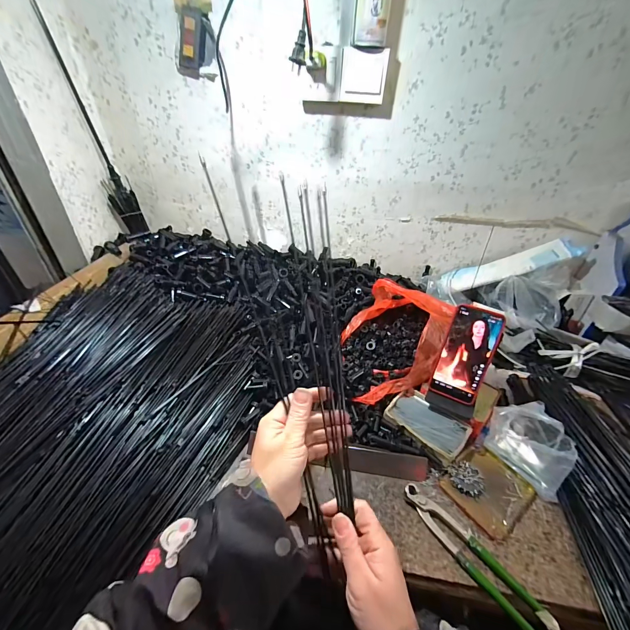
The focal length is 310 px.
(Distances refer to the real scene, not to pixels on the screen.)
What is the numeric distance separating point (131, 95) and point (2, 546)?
878mm

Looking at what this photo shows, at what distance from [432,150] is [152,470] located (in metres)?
0.828

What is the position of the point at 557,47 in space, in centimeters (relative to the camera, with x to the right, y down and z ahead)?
(45.3, -49.9, 57.2)

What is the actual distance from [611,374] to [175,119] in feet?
3.650

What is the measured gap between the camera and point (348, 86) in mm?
617

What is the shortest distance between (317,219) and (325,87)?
0.947 feet

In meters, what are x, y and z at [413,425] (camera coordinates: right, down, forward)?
(0.170, 0.192, 0.533)

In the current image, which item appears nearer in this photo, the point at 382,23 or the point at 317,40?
the point at 382,23

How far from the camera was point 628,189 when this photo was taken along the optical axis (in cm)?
69.6

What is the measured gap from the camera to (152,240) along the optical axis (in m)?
0.855

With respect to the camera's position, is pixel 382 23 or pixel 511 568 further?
pixel 382 23

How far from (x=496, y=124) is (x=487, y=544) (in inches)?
30.54

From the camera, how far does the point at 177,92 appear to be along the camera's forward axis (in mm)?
709

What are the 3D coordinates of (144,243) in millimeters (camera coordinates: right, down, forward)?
(-467, -196, 839)

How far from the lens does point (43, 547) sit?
1.223 feet

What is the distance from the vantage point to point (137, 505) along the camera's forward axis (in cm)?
42.5

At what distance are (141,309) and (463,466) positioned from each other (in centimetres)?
66.0

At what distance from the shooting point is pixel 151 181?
0.850 metres

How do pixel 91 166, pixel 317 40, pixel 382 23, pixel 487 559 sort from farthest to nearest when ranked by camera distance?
1. pixel 91 166
2. pixel 317 40
3. pixel 382 23
4. pixel 487 559

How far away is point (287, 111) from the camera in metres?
0.696

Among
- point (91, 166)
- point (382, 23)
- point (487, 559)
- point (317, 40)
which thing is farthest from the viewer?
point (91, 166)

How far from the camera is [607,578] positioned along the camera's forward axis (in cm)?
38.5

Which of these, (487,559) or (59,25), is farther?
(59,25)
